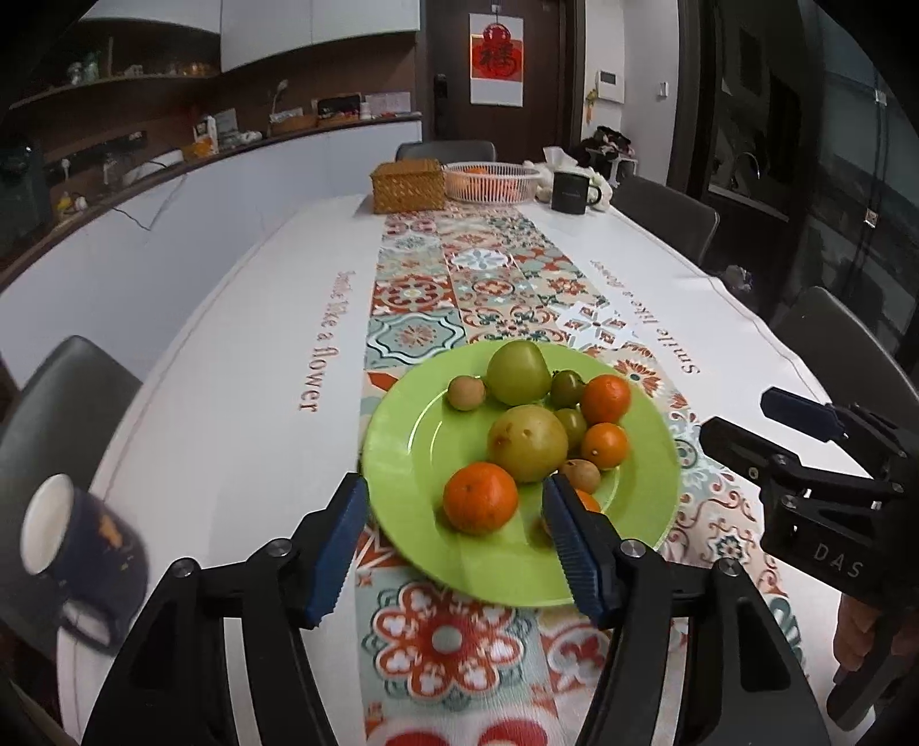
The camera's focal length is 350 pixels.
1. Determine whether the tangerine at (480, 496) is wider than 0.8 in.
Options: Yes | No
Yes
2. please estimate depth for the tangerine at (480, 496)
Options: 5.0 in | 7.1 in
7.1 in
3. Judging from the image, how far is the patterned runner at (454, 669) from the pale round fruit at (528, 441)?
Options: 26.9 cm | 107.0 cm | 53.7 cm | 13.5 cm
13.5 cm
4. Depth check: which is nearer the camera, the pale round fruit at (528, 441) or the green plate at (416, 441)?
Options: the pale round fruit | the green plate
the pale round fruit
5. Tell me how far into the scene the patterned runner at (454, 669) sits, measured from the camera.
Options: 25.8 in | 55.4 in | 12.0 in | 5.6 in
5.6 in
